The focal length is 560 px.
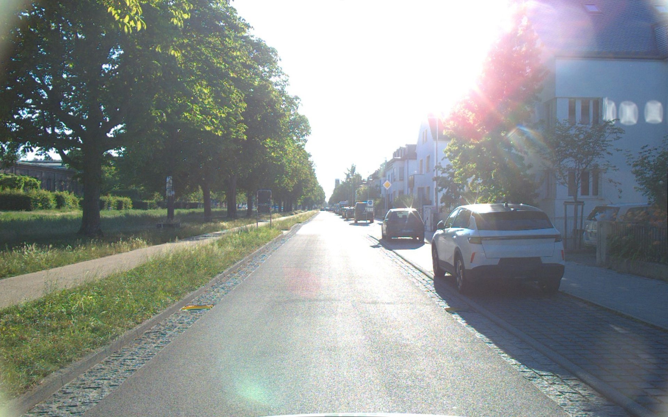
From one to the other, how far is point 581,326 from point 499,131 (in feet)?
52.8

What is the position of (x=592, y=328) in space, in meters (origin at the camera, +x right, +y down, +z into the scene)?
(3.35, 1.57, 7.44)

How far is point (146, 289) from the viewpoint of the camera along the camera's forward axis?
885 cm

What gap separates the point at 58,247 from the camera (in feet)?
52.3

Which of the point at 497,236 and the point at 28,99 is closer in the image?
the point at 497,236

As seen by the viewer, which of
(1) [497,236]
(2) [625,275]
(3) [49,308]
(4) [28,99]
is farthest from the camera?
(4) [28,99]

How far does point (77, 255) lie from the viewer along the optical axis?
14.0 meters

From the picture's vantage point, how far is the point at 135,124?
65.3ft

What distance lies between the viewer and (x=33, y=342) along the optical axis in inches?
235

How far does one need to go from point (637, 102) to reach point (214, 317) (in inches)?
877

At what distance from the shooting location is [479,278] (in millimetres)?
10080

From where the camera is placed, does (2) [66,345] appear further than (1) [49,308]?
No

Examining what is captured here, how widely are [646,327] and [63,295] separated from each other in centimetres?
814

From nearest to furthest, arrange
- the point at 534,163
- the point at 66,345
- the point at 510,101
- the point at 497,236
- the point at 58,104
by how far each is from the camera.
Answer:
the point at 66,345
the point at 497,236
the point at 58,104
the point at 510,101
the point at 534,163

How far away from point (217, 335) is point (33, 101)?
48.8ft

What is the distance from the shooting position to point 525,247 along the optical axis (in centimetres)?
993

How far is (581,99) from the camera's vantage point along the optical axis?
79.2ft

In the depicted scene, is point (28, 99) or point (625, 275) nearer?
point (625, 275)

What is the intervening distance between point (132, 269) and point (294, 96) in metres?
37.4

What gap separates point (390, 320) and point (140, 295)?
3.97 m

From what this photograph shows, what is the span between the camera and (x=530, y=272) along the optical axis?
992 centimetres

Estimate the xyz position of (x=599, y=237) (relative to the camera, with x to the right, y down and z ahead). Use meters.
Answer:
(6.72, 0.80, 14.50)

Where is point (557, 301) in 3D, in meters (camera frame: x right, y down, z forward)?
(3.70, 1.56, 9.52)
